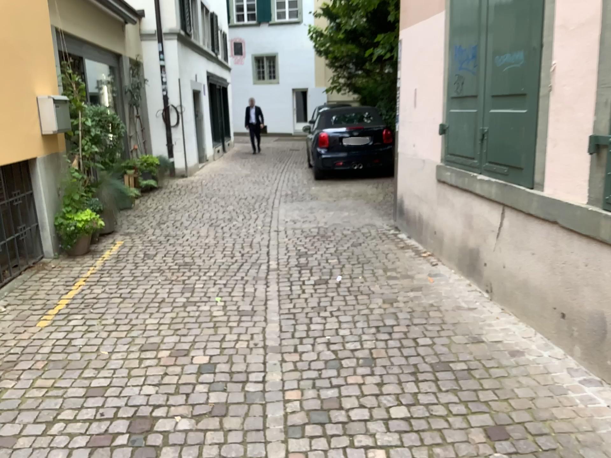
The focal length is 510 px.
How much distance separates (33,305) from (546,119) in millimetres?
3698

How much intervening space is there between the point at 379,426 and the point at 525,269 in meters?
1.55

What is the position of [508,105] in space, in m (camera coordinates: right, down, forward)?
(1.36, -0.82, 3.37)

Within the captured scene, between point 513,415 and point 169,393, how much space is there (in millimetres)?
1686

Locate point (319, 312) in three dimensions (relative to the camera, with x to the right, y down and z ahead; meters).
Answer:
(0.14, 0.59, 3.65)

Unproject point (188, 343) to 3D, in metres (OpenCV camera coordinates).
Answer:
(-0.70, 0.72, 3.21)

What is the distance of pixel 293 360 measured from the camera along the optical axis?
2.98 m

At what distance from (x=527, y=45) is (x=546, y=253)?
4.14 feet

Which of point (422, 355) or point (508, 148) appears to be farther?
point (508, 148)

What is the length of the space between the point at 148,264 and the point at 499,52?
3457 mm

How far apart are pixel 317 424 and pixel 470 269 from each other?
2198 mm

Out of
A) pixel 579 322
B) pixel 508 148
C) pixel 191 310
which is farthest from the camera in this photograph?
pixel 191 310

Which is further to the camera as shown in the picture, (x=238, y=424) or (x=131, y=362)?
(x=131, y=362)

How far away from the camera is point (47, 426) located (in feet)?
7.76

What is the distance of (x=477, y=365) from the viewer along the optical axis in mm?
2832

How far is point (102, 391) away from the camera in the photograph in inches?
105

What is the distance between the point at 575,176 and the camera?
2.75 m

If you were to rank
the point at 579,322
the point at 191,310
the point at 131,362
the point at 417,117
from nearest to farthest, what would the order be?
the point at 579,322 → the point at 131,362 → the point at 191,310 → the point at 417,117

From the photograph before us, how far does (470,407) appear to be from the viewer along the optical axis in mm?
2451

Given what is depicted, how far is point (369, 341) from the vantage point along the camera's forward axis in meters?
3.19

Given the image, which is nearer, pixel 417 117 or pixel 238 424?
pixel 238 424

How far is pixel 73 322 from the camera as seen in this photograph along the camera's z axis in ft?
11.6

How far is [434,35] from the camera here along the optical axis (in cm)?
450
